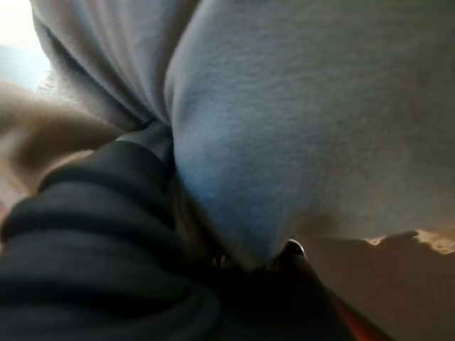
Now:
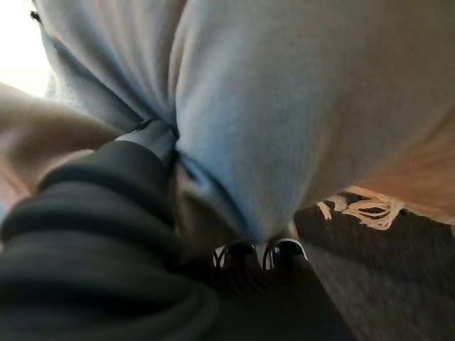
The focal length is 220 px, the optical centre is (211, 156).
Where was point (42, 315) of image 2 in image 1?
on the gripper
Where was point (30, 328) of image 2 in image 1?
on the gripper
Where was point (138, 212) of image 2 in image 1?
on the gripper
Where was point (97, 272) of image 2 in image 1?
on the gripper
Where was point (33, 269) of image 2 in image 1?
on the gripper
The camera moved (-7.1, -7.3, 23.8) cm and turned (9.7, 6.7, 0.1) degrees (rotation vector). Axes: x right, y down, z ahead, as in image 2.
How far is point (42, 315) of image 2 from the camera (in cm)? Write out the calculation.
Same point in image 1: it moves with the camera, so can't triangulate
Estimated depth ≈ 4.0 cm
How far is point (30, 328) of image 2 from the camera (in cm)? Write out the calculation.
Same point in image 1: it moves with the camera, so can't triangulate
Estimated depth ≈ 3.9 cm
